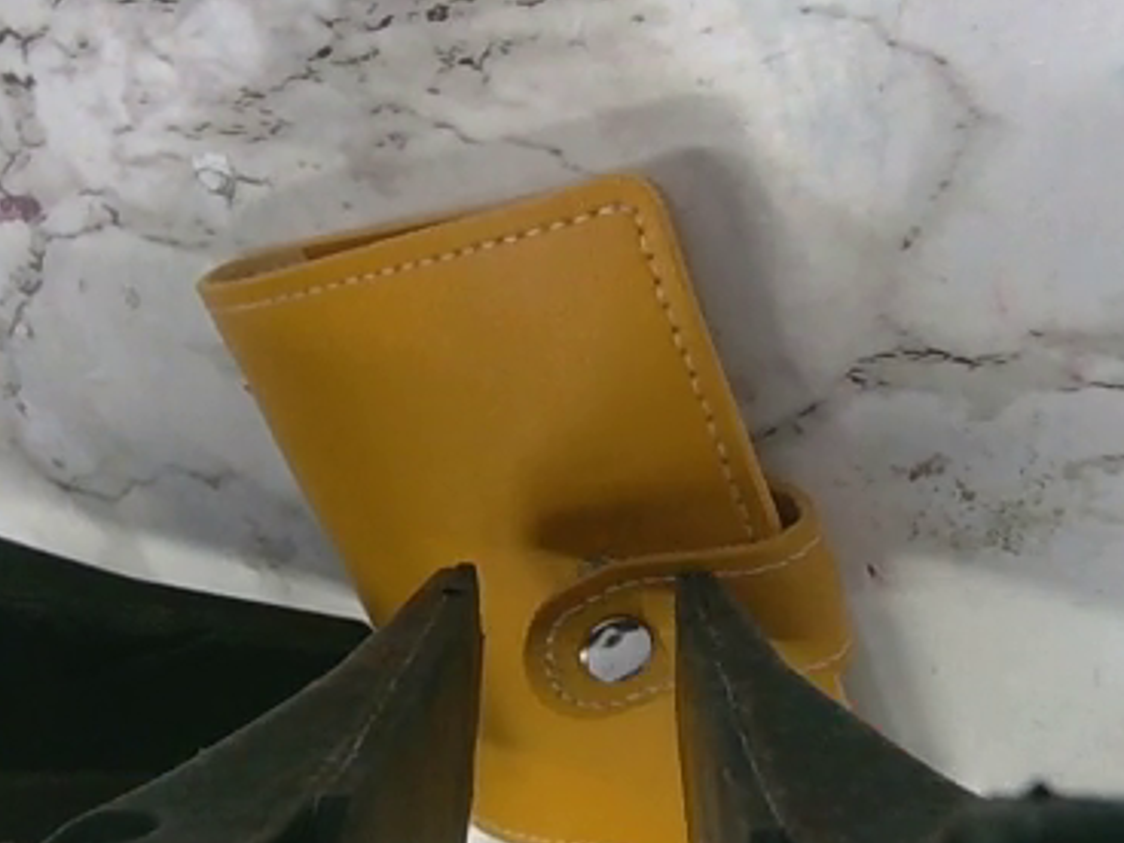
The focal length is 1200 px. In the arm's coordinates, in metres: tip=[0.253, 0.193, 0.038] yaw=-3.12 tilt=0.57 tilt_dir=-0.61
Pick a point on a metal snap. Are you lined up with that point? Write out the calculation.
Metal snap: pixel (618, 652)
Spot straight below the gripper: (598, 570)
Offset right in the picture: about 0.003 m
Offset up in the picture: about -0.013 m
Picture right, in the arm's axes = (cos(yaw), sin(yaw)) = (cos(-3.12), sin(-3.12)) = (-1.000, -0.022)
Picture up, in the arm's axes = (-sin(yaw), cos(yaw)) = (0.022, -1.000)
Move = offset right * picture right + offset up * picture up = 0.003 * (-1.000, -0.022) + (-0.013) * (0.022, -1.000) = (-0.003, 0.013) m
Goal = tip + move = (0.253, 0.193) + (-0.003, 0.013) = (0.250, 0.206) m
Length of the move = sqrt((-0.003)^2 + 0.013^2) = 0.013 m
Lined up (within 0.02 m)? 0.013 < 0.02, so yes
